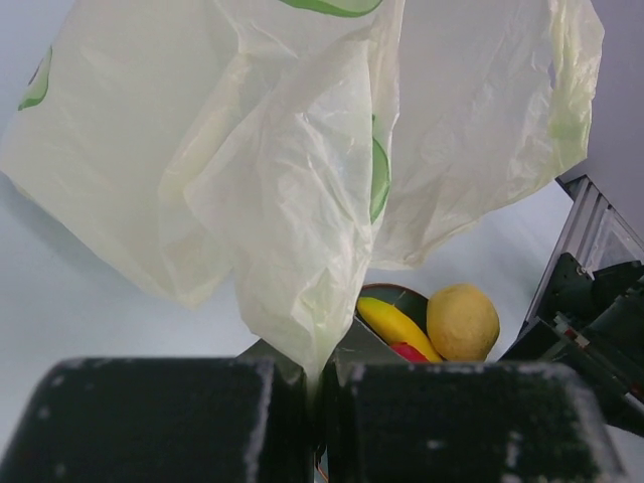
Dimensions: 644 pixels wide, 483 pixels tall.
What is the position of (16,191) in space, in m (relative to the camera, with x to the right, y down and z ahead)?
(-0.258, -0.044, 0.325)

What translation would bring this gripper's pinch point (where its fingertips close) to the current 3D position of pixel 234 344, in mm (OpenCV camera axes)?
(-82, 75, 215)

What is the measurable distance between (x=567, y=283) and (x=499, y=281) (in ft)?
0.411

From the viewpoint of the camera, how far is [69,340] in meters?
0.308

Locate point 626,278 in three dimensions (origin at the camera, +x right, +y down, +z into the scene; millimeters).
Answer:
(363, 41, 470)

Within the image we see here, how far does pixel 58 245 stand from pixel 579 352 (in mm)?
433

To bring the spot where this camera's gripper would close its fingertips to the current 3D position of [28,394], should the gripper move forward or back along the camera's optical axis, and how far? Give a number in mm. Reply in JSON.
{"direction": "forward", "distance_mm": 137}

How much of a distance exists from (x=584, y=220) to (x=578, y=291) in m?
0.213

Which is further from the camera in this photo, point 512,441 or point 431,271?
point 431,271

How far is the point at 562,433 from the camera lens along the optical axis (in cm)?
3.1

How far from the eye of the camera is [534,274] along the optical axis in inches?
23.23

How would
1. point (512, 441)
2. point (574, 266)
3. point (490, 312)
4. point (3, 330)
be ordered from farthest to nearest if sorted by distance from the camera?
point (574, 266) → point (490, 312) → point (3, 330) → point (512, 441)

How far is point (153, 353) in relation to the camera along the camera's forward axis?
13.08 inches

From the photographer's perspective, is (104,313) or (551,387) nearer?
(551,387)

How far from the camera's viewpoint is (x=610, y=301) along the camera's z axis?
19.01 inches

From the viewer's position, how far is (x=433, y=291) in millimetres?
492

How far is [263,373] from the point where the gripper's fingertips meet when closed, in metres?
0.111

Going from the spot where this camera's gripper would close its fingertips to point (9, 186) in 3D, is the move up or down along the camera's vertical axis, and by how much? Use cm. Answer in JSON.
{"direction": "up", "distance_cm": 6.6}

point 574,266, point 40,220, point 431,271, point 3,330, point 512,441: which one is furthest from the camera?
point 574,266

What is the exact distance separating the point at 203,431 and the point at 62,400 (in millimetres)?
12

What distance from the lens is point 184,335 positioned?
0.348 meters

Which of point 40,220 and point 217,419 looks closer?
point 217,419

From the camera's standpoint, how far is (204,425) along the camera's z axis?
3.1 cm

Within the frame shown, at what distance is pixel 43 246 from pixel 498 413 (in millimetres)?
381

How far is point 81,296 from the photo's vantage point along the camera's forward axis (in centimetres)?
32.2

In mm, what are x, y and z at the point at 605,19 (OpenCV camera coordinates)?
(415, -334, 579)

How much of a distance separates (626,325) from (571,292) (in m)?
0.253
